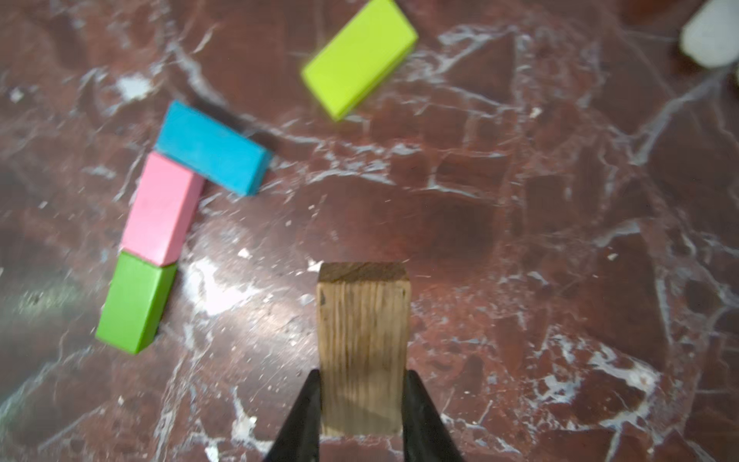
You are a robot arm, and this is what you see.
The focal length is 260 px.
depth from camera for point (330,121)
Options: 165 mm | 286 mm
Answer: 165 mm
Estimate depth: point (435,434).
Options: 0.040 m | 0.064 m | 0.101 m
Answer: 0.064 m
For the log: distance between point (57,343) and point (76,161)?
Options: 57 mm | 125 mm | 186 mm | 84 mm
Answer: 125 mm
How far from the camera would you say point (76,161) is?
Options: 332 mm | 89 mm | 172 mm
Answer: 172 mm
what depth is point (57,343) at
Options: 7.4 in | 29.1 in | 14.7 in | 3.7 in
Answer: 7.4 in
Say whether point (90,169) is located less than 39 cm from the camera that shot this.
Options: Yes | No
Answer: Yes
